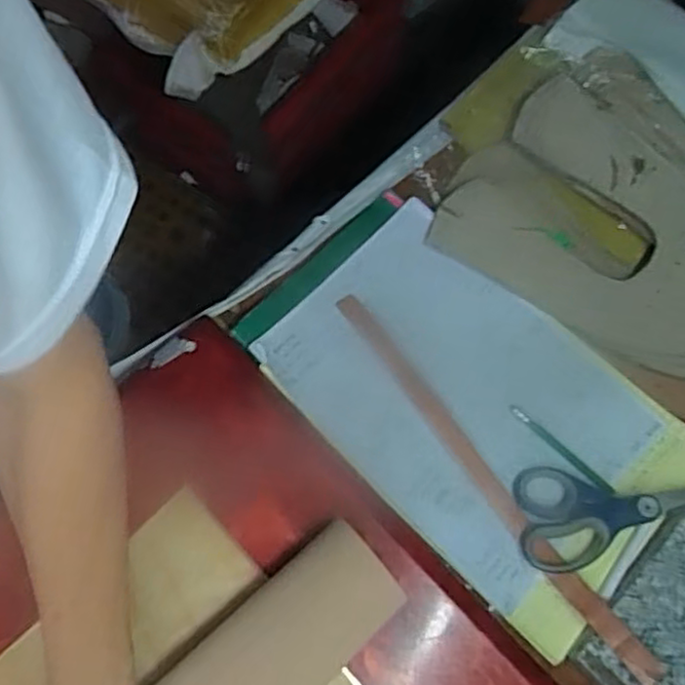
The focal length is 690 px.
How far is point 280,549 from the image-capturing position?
1.693 ft

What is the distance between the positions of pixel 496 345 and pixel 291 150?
32.20 inches

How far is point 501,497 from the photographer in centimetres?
57.6

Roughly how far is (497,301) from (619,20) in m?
0.315

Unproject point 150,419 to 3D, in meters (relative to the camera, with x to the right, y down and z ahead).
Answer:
(-0.151, 0.060, 0.543)

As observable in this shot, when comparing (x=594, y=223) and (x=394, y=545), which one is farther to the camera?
(x=594, y=223)

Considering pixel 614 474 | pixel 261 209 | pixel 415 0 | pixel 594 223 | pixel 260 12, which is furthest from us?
pixel 415 0

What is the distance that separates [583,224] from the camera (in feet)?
2.126

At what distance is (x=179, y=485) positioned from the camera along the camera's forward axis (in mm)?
529

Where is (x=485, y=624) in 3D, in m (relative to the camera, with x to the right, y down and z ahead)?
(0.105, 0.207, 0.520)

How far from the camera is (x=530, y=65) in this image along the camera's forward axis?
2.193ft

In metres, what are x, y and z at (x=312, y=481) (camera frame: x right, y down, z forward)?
(-0.023, 0.106, 0.532)

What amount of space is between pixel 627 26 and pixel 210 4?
447mm

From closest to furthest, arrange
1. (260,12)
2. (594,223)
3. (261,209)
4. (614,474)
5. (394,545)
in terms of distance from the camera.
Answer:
(394,545), (614,474), (594,223), (260,12), (261,209)

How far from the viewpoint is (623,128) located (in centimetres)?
65.5

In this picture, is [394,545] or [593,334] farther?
[593,334]

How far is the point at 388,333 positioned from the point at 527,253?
0.496 ft

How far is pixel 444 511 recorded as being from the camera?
56.7 cm

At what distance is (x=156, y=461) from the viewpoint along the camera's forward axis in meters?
0.533

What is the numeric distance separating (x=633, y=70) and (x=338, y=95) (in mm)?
759

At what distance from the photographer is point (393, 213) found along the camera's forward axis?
0.620 m

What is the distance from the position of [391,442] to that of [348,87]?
37.61 inches

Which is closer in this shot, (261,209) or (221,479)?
(221,479)
